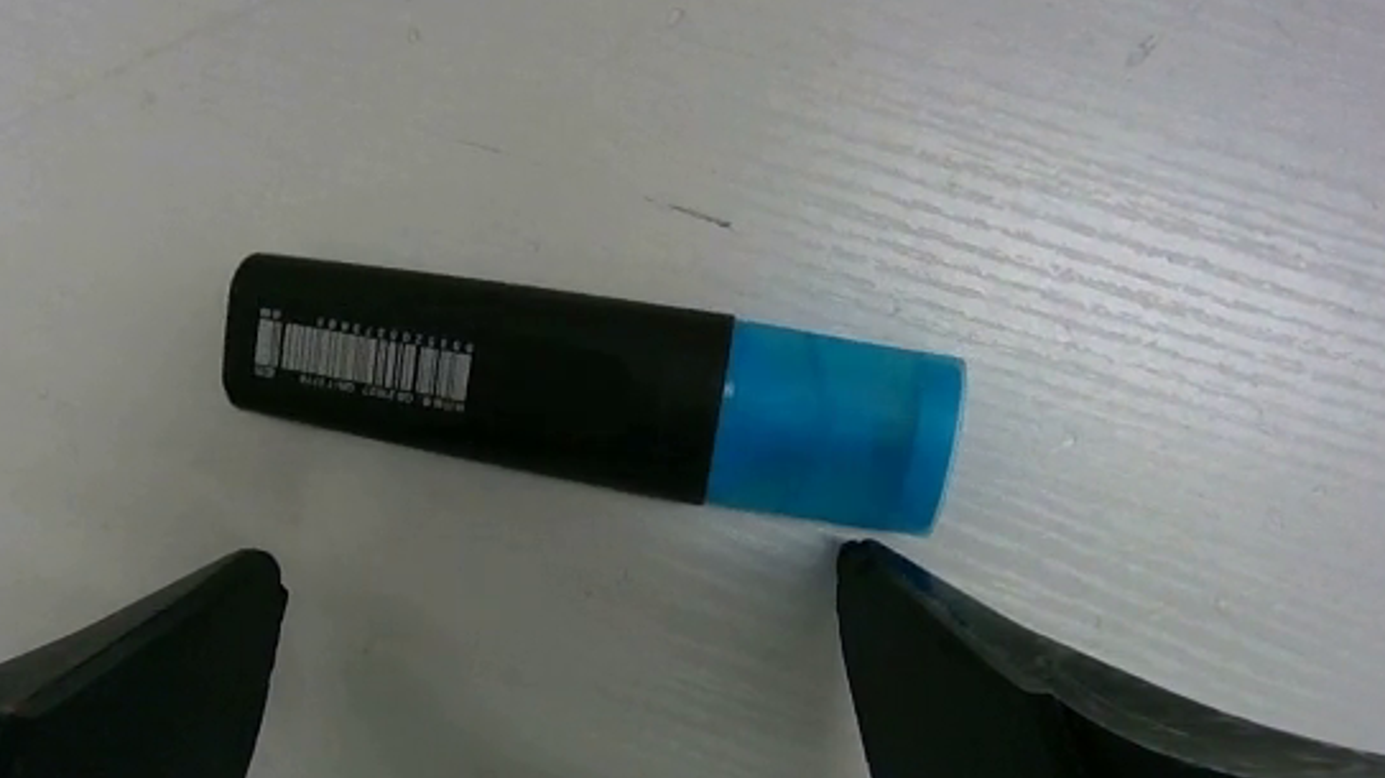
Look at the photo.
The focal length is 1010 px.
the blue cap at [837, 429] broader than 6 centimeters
No

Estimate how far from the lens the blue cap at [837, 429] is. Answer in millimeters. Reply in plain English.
Along the camera's viewing axis, the blue cap at [837, 429] is 131 millimeters out.

